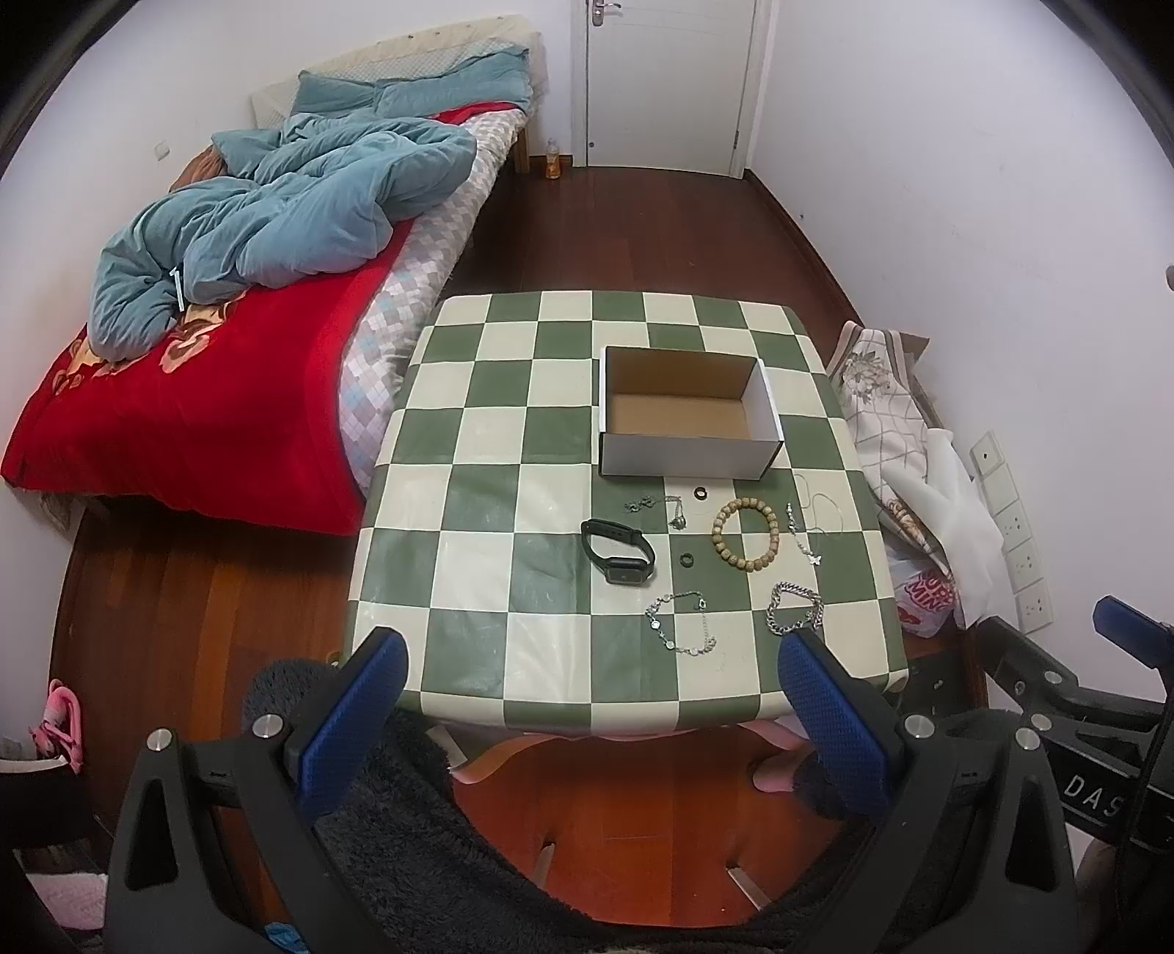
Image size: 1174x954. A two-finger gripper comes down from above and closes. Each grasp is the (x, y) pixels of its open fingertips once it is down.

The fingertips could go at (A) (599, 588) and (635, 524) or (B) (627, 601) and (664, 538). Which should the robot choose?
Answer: A

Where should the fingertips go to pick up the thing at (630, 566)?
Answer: [[605, 590], [624, 520]]

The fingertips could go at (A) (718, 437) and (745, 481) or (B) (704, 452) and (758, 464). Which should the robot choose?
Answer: A

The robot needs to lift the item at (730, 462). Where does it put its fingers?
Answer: [[744, 429], [792, 461]]

